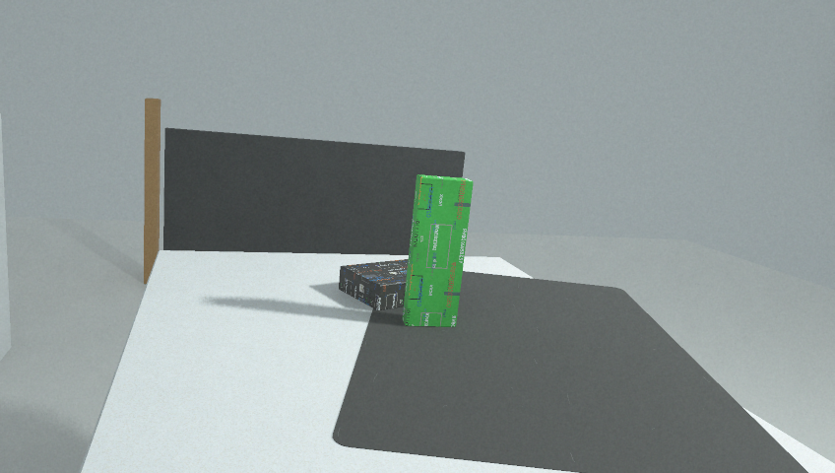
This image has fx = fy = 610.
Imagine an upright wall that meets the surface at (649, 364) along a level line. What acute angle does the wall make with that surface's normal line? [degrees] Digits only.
0
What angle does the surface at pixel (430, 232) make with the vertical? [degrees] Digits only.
0
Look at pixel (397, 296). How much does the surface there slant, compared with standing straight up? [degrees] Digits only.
0
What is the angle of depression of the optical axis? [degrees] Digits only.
12
